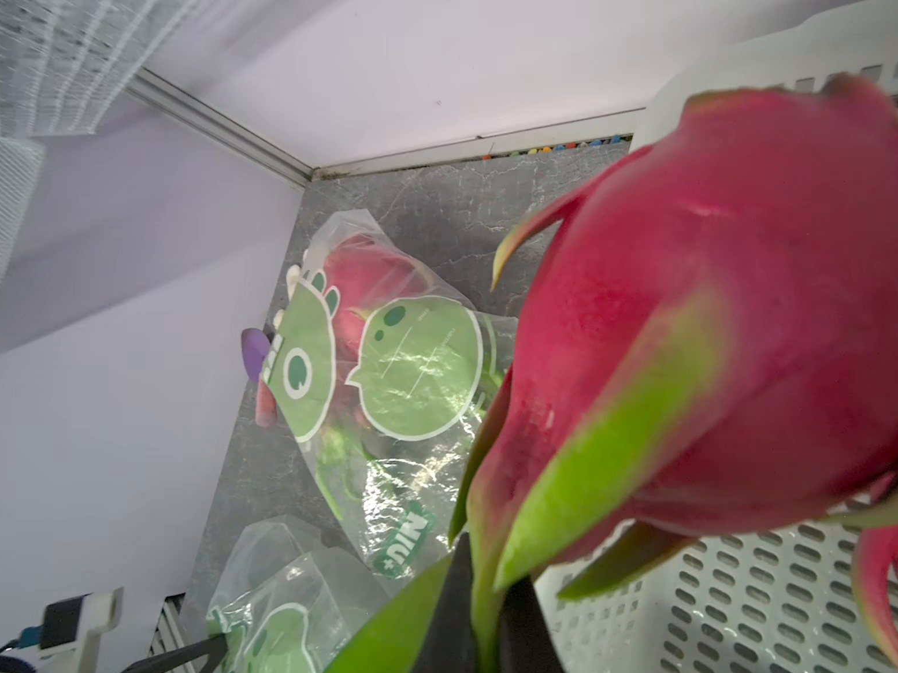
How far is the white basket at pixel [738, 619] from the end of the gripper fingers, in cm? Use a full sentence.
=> From the end effector fingertips to the white basket at pixel [738, 619] it is 5.3 centimeters.
